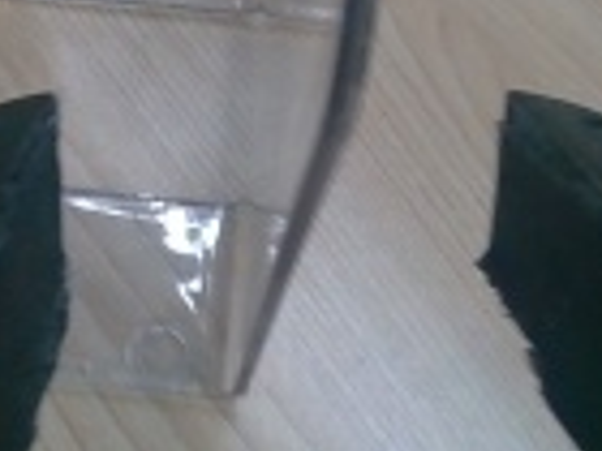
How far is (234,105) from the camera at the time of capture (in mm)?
238

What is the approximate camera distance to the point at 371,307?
0.224 m

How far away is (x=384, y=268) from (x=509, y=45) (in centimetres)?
7.4

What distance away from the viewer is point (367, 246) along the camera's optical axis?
0.752ft

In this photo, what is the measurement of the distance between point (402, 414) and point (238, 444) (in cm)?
3.7

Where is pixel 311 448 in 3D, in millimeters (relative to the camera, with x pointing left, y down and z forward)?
(-1, 48, 211)

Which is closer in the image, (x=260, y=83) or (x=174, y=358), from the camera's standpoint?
(x=174, y=358)

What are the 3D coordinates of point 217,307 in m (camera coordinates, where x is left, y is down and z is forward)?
(0.020, 0.018, 0.219)

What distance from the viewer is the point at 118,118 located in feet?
0.762

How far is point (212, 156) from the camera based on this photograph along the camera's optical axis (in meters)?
0.232

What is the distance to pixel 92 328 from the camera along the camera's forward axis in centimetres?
21.3

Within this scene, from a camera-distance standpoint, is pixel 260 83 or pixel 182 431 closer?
pixel 182 431

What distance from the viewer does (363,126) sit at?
0.240 m

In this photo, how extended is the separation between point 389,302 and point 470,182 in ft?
0.126

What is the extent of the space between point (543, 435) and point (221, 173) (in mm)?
94

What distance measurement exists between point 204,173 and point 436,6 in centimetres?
8.2

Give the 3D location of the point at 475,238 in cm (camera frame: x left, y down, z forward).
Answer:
(-4.1, 0.2, 23.4)

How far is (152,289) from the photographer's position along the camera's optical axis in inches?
8.59

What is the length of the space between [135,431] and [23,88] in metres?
0.090

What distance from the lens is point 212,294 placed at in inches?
8.65
